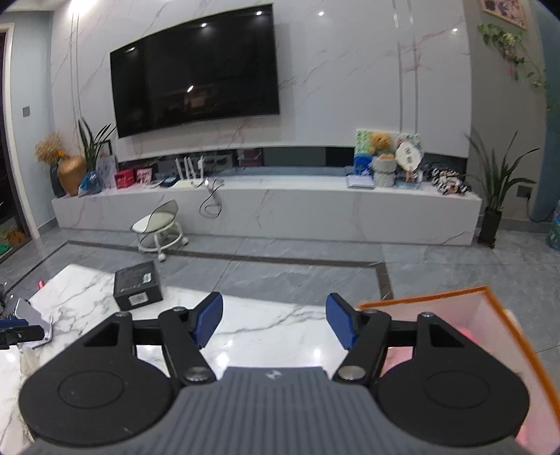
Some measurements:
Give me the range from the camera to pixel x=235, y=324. 43.8 centimeters.
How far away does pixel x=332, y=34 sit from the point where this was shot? Roughly 115.2 centimeters.
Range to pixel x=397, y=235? I'd estimate 138.2 centimeters.
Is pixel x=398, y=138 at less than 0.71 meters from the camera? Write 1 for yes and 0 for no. 0
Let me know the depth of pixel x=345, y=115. 138.1 centimeters, roughly.
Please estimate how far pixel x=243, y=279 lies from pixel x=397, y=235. Best guess: 88.2 centimeters.
